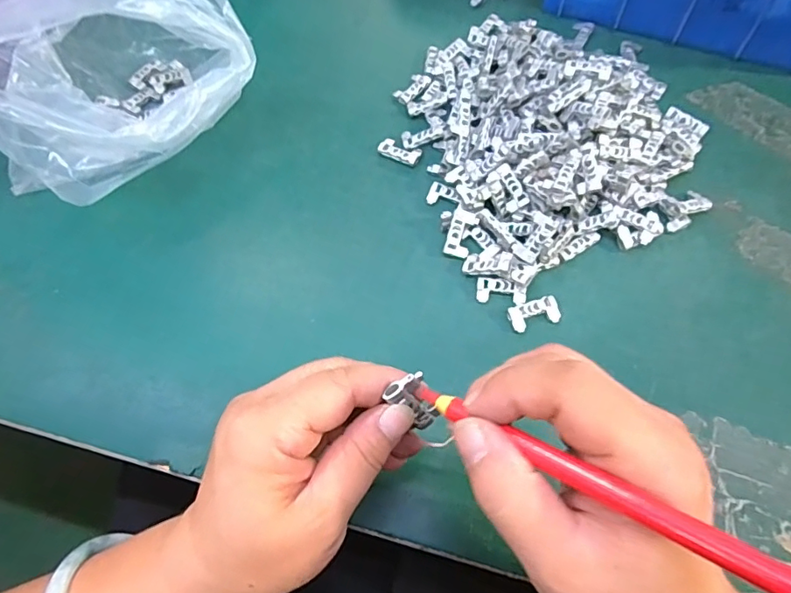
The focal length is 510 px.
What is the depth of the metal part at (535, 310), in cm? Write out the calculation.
Opposite edges: (509, 322), (559, 306)
Physical span ≈ 3.1 cm
Span in the image = sqrt((559 - 509)^2 + (322 - 306)^2) = 52 px
Depth = focal length * physical span / span in the image = 510 * 3.1 / 52 = 30.4 cm
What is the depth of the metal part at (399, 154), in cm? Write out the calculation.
Opposite edges: (378, 144), (419, 159)
Physical span ≈ 3.2 cm
Span in the image = sqrt((419 - 378)^2 + (159 - 144)^2) = 44 px
Depth = focal length * physical span / span in the image = 510 * 3.2 / 44 = 37.1 cm
